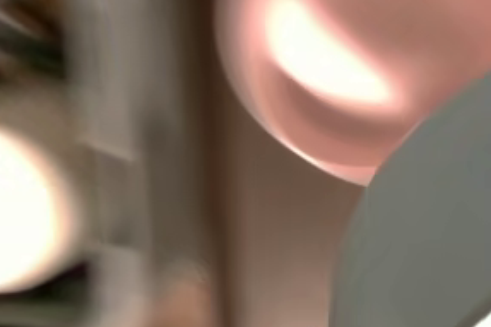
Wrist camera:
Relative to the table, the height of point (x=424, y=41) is 2 cm.
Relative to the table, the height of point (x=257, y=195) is 0 cm.
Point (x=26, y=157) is 10 cm above the table.
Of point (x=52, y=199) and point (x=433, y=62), point (x=52, y=199) is higher.
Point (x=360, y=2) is 2 cm above the table.
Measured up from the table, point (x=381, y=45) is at 2 cm.
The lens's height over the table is 27 cm.
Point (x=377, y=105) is 2 cm above the table.
